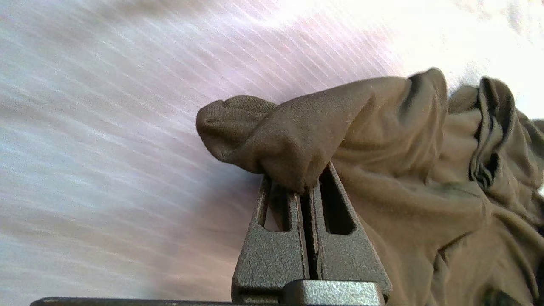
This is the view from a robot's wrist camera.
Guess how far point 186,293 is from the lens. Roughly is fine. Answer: ~131 millimeters
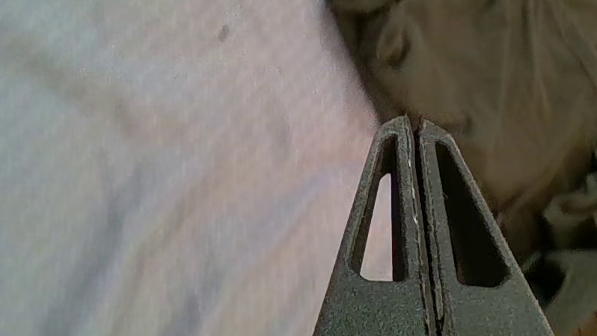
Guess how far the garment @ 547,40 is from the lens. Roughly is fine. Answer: ~328 millimeters
